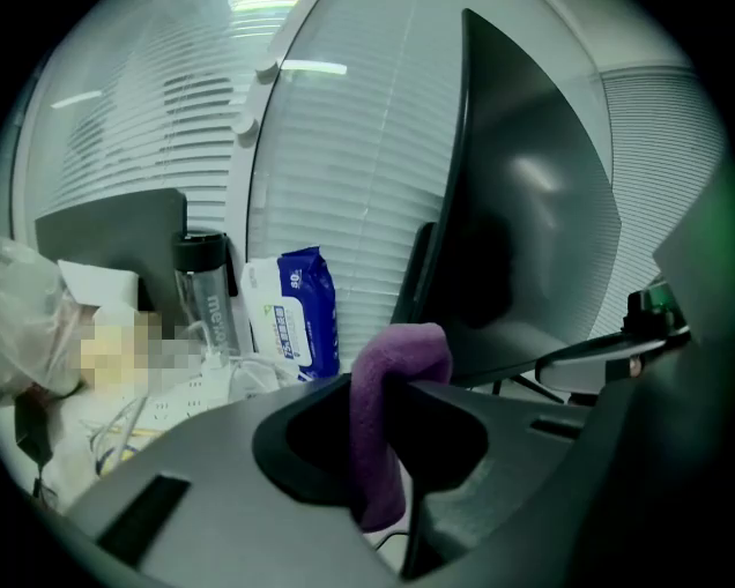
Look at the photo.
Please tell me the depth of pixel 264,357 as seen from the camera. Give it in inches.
8.6in

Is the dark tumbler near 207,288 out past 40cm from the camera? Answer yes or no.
no

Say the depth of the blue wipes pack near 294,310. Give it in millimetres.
190mm

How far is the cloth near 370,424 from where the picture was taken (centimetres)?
8.5cm

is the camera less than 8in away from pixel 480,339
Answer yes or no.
yes

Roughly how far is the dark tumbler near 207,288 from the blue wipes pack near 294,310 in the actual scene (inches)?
4.2in

